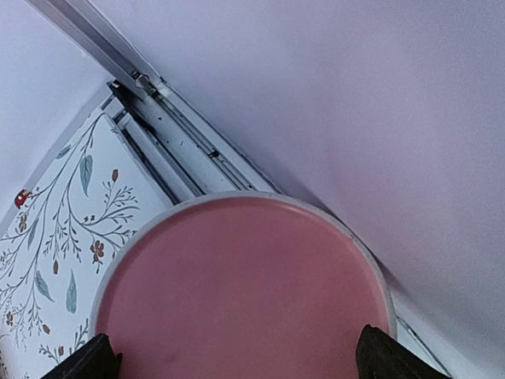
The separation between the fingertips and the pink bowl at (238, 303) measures 1.8cm.
